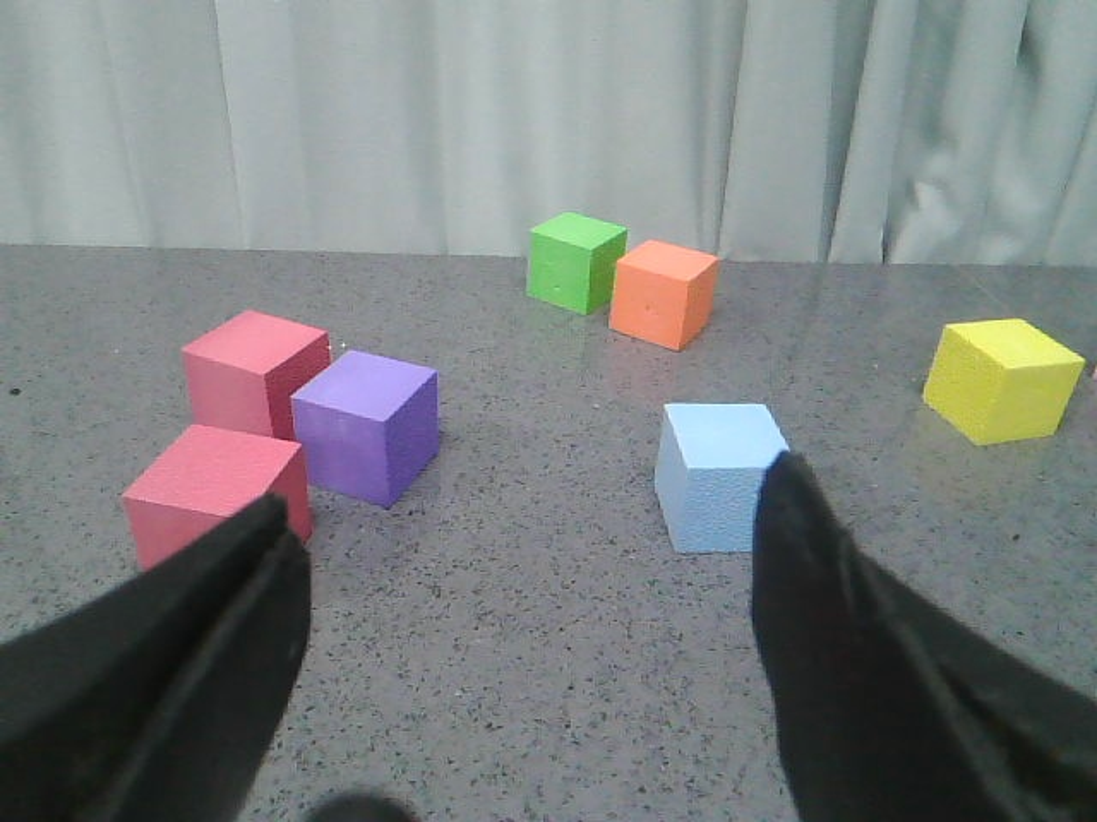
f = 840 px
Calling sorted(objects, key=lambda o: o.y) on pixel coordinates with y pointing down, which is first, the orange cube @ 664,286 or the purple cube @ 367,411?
the orange cube
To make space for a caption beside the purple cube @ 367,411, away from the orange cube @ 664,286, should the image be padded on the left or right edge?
left
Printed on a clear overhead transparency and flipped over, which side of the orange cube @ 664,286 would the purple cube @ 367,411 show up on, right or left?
right
